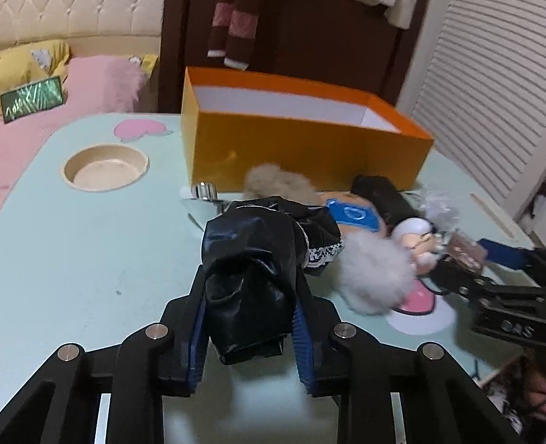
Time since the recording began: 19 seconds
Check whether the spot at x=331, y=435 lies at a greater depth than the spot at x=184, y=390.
yes
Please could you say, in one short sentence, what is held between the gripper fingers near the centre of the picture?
It is a crumpled, shiny black item that looks like plastic wrapping.
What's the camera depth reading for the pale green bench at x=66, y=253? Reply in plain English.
Depth: 15.0 centimetres.
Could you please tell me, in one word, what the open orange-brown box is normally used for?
Storage
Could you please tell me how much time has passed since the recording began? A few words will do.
19 seconds
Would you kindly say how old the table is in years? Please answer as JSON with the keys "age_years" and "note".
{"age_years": null, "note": "The table's age can't be told from the photo."}
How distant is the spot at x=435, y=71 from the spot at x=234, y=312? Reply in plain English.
I get 99.2 centimetres.
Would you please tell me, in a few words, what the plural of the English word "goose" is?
The plural is "geese".
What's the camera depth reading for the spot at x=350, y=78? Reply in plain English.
The camera is 84.5 centimetres from the spot at x=350, y=78.
